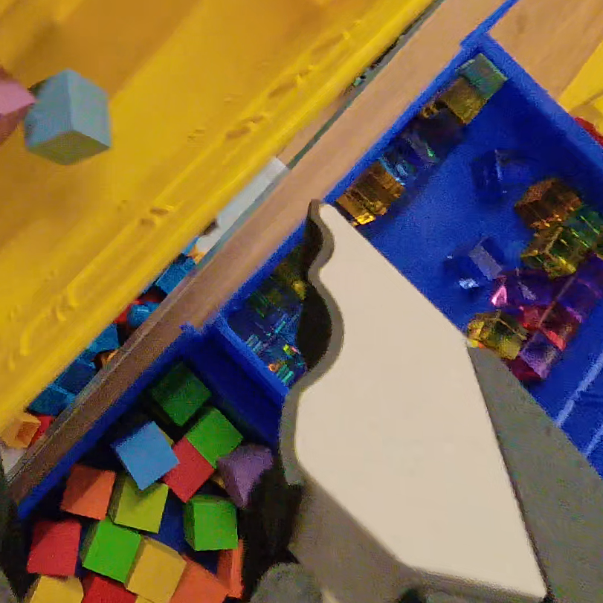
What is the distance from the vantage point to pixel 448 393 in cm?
9.1

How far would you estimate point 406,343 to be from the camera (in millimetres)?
98

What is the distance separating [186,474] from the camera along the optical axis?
1.116 feet

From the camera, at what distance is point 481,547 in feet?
0.238

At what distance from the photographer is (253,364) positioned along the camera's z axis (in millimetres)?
289

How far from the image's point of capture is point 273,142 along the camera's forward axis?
0.182 metres
